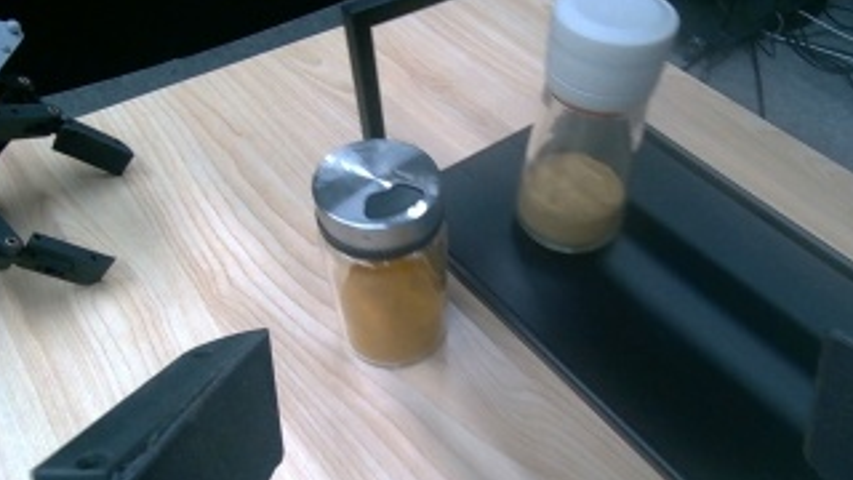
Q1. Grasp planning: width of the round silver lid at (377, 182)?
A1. 0.051 m.

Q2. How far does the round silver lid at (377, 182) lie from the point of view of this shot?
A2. 0.259 m.

